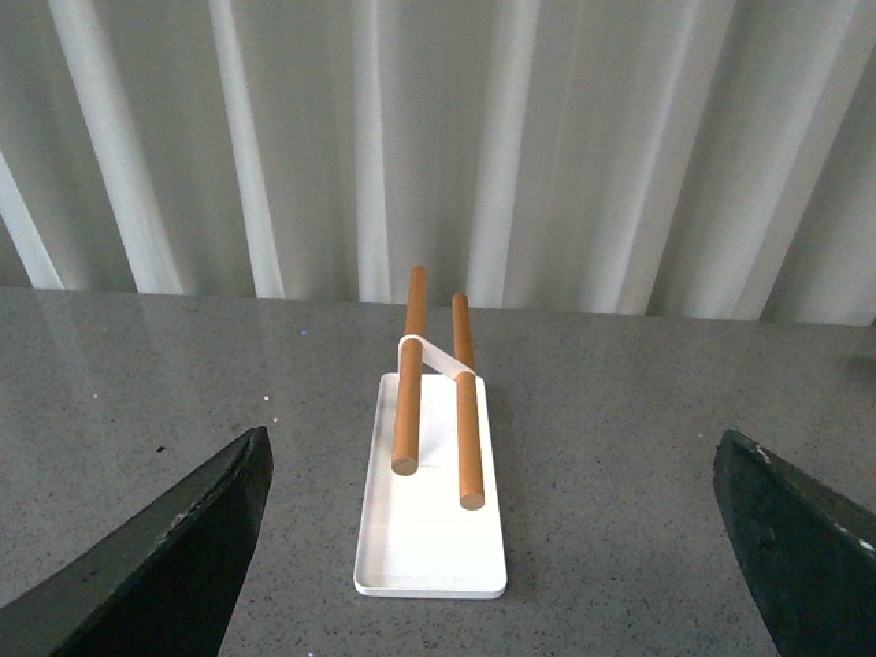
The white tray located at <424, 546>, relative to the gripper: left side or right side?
Pretty sure it's left.
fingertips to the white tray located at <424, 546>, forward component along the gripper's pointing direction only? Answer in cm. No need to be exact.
Approximately 20 cm.
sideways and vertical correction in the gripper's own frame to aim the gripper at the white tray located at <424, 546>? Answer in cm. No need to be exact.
Go 2 cm to the left and 27 cm down.
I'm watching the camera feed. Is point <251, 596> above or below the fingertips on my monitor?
Point <251, 596> appears below the fingertips in the camera image.
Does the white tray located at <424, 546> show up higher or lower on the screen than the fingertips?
The white tray located at <424, 546> is lower in the photo.
